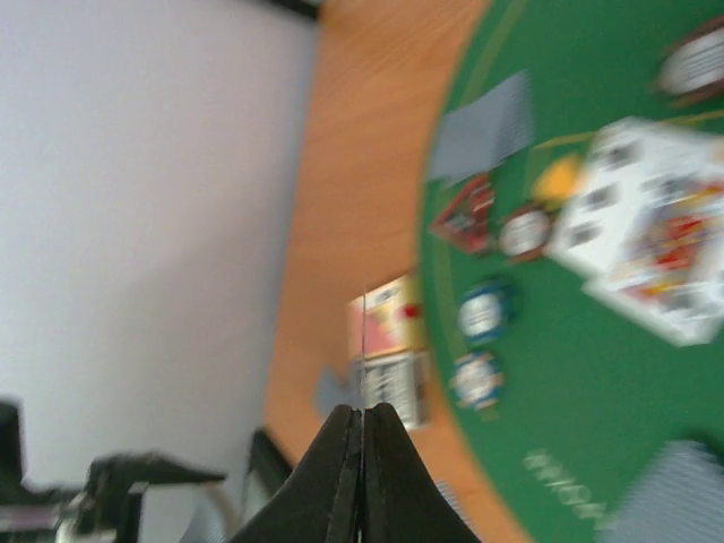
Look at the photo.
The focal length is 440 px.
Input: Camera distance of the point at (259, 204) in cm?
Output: about 74.1 cm
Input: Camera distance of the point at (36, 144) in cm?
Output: about 58.5 cm
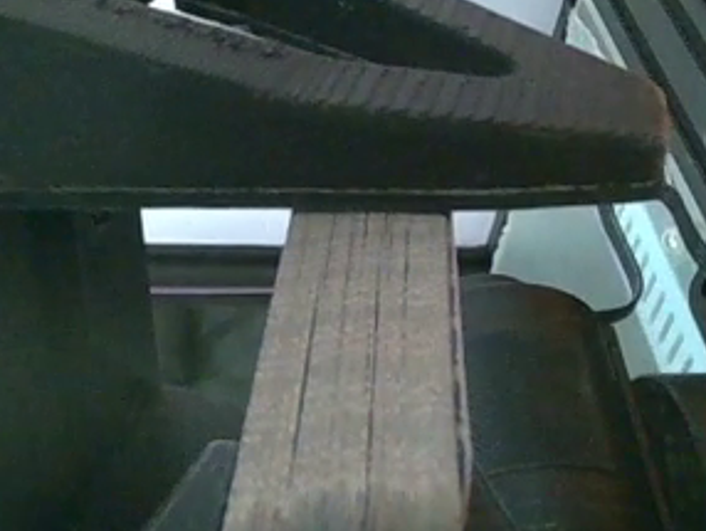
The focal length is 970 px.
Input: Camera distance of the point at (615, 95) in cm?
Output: about 9.5 cm
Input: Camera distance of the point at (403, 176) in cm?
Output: about 8.1 cm
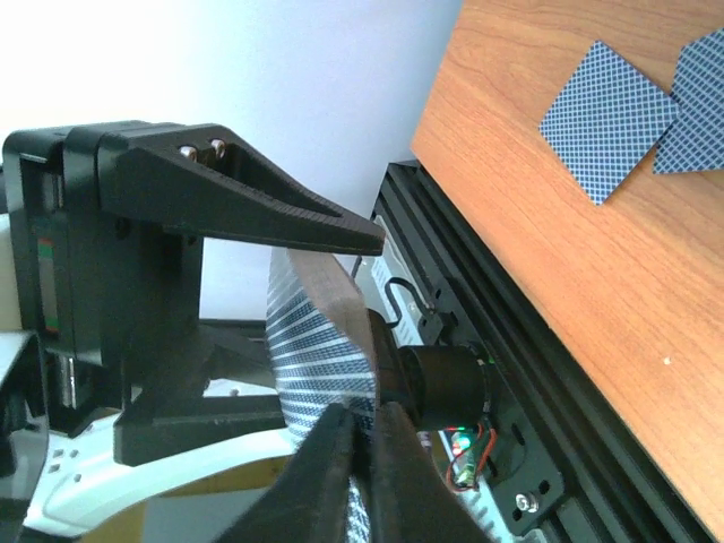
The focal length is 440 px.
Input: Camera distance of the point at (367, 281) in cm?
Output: about 58.6 cm
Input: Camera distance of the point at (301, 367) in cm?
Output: about 11.7 cm
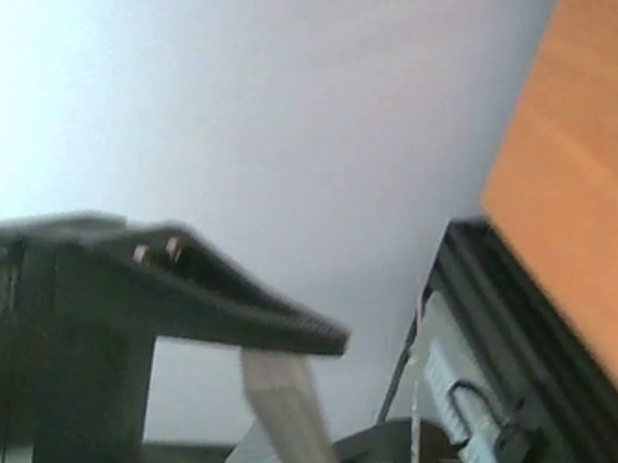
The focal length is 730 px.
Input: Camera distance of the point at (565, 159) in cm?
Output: about 46.6 cm
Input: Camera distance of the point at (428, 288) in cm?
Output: about 67.1 cm
